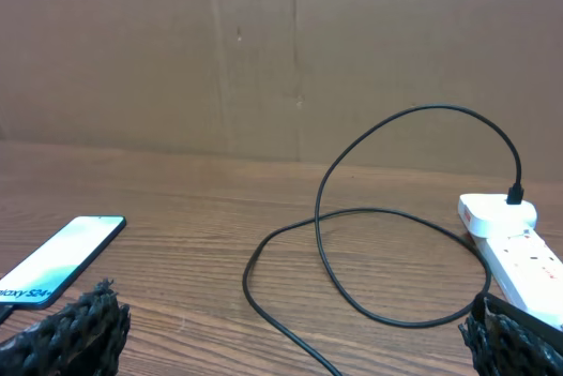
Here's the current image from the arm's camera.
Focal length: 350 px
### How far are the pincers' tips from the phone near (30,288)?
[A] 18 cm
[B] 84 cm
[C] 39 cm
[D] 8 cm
C

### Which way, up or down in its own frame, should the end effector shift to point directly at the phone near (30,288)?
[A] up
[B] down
B

